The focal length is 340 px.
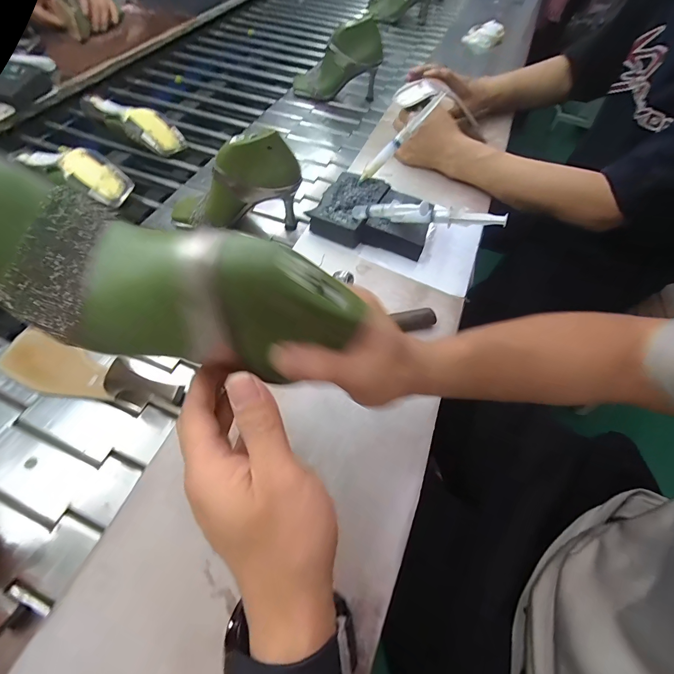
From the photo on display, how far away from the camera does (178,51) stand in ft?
3.348

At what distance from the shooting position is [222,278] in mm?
183

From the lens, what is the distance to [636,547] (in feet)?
1.016

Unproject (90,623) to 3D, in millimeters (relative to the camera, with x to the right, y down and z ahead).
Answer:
(-194, 225, 267)

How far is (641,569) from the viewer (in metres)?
0.288

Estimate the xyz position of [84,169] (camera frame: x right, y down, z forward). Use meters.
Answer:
(-0.426, -0.283, 0.574)

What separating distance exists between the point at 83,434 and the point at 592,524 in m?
0.601

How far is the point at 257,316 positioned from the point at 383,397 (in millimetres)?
112

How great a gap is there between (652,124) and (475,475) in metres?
0.626

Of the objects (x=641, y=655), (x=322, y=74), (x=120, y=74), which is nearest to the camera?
(x=641, y=655)

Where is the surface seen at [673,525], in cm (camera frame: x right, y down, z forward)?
(28.9, 16.2, 29.2)

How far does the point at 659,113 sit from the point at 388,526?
724mm

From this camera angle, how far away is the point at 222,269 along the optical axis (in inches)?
7.17

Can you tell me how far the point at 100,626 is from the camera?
266 millimetres

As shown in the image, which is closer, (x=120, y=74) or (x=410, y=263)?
(x=410, y=263)

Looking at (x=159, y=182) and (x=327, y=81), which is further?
(x=327, y=81)

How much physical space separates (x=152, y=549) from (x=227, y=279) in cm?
26.8

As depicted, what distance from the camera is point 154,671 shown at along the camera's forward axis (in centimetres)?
25.4

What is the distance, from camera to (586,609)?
28.3cm

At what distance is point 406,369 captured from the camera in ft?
0.812

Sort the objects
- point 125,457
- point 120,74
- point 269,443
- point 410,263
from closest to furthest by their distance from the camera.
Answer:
point 269,443 < point 125,457 < point 410,263 < point 120,74

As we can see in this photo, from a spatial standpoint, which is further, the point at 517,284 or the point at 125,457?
the point at 517,284

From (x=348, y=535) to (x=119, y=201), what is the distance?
622 millimetres
